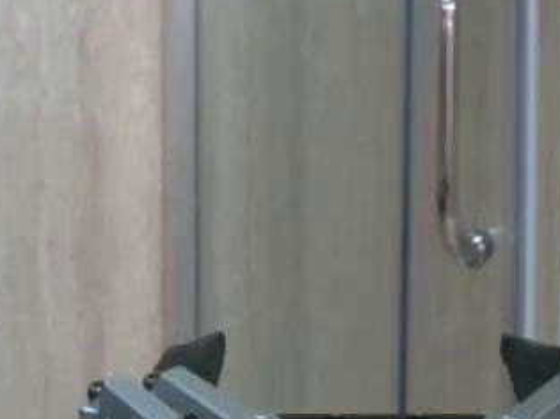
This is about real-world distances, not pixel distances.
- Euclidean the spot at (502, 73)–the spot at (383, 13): 0.099 meters
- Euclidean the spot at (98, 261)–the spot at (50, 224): 0.062 meters
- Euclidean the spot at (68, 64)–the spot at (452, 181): 0.460 meters
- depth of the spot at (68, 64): 0.651 meters
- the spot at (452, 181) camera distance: 0.359 meters
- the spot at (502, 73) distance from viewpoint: 0.357 meters
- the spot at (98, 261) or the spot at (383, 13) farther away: the spot at (98, 261)
